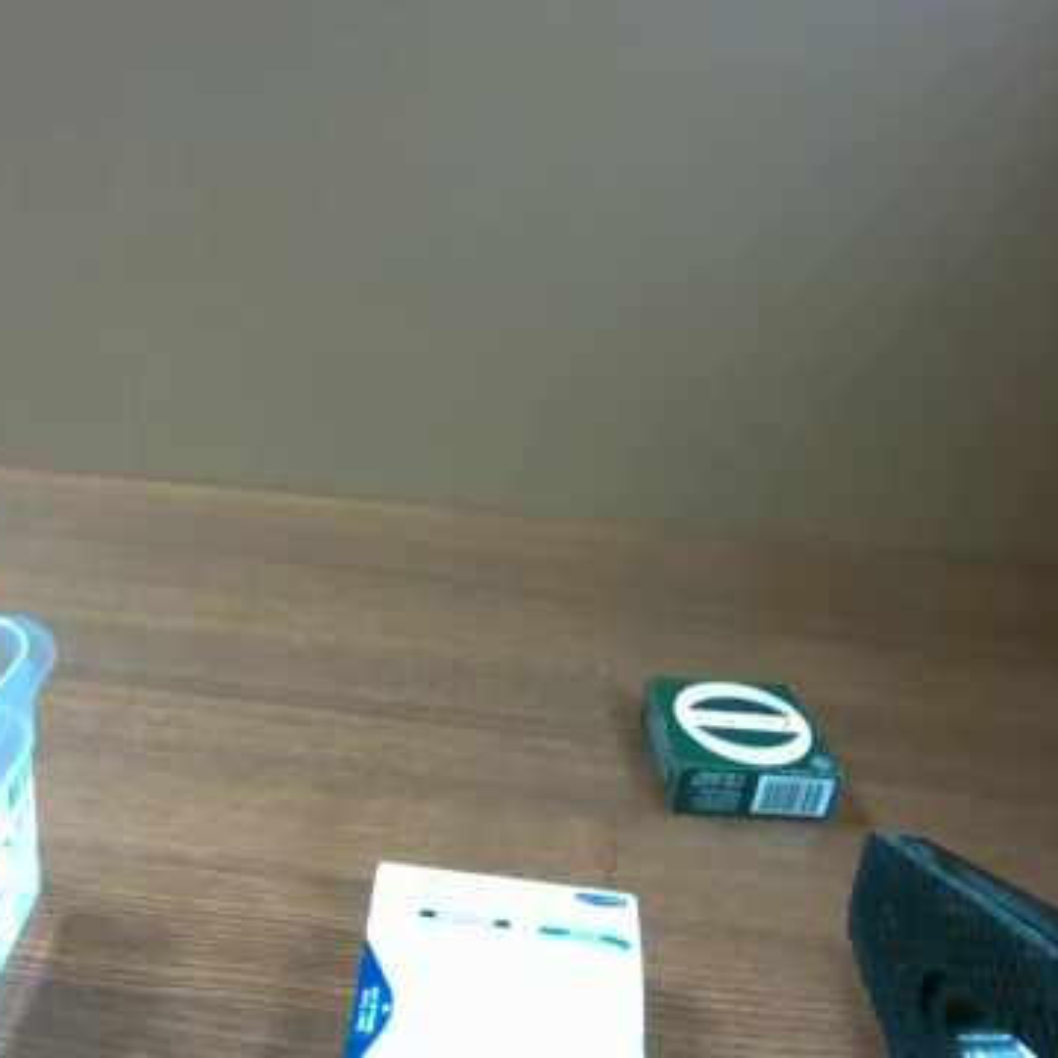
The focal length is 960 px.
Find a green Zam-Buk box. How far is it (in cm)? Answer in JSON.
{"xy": [745, 762], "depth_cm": 37.5}
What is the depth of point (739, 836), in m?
0.371
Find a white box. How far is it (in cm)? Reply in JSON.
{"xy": [504, 959], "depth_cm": 26.2}
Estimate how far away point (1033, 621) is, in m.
0.545
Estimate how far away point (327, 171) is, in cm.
53.8
